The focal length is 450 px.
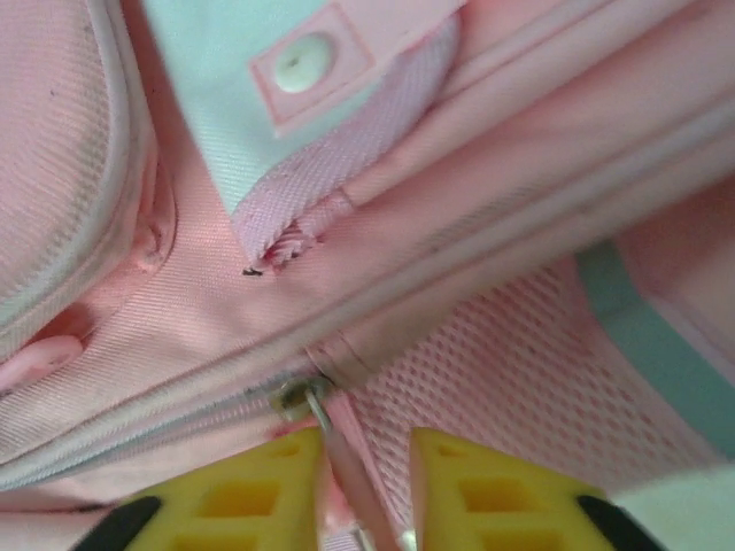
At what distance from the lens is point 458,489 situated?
6.7 centimetres

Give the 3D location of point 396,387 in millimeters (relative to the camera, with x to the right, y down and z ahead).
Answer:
(8, 29, 124)

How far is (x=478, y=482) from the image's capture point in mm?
70

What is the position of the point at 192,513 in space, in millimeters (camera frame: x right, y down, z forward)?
(-24, 32, 61)

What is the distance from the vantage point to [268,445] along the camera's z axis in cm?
8.1

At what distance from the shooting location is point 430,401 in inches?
4.72

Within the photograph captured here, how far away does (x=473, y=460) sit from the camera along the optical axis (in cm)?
7.5

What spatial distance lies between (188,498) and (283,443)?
0.02 metres

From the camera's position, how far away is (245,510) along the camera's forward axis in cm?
7.1

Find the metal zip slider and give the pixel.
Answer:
(304, 397)

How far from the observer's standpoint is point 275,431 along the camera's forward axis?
0.13 meters

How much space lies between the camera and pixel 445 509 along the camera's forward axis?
63mm

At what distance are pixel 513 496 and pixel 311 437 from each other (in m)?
0.04
